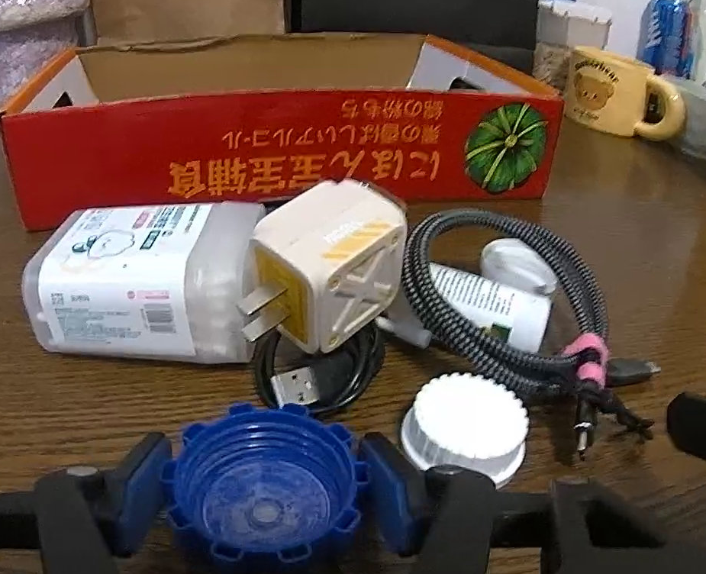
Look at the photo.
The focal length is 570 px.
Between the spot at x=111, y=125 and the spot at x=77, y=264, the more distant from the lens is the spot at x=111, y=125.
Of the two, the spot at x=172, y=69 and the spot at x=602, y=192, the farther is the spot at x=172, y=69.
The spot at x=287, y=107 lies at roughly 28.5 cm from the camera.
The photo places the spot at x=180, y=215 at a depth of 21.2 cm.
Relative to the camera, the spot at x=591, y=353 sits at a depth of 19.7 cm.
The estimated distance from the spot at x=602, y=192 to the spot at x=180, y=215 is 31.7 cm.
